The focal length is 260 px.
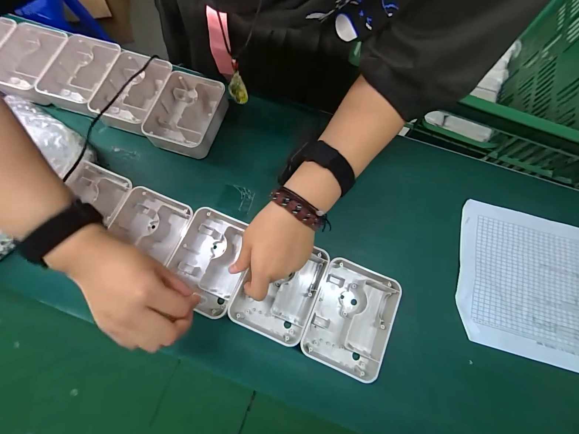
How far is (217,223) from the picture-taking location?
39.2 cm

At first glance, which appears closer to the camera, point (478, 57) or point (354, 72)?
point (478, 57)

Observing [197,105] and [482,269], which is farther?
[197,105]

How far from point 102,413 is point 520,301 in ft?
2.030

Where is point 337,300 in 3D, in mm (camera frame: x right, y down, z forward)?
(67, 117, 364)

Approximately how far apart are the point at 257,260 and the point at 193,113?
29.7 centimetres

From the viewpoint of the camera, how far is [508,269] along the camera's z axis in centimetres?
38.0

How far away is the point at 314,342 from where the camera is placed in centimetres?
34.4

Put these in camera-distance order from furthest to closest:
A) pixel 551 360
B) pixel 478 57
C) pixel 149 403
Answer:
pixel 149 403 → pixel 551 360 → pixel 478 57

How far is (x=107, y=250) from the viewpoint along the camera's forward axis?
239 millimetres

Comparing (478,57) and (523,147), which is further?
(523,147)

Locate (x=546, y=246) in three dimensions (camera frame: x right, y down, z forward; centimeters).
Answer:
(37.4, 4.3, 37.9)

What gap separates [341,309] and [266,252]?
159mm

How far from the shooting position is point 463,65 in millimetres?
225

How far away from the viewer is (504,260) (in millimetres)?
385

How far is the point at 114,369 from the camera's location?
0.405m

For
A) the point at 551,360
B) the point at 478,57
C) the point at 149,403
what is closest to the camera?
the point at 478,57

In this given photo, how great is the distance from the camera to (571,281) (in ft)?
1.214

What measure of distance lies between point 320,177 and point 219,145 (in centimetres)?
23.7

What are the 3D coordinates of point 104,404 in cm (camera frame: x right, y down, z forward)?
(-27.3, 27.7, 38.5)

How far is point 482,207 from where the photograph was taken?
400 mm

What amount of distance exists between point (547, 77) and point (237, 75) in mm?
815

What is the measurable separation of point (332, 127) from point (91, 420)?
516 millimetres
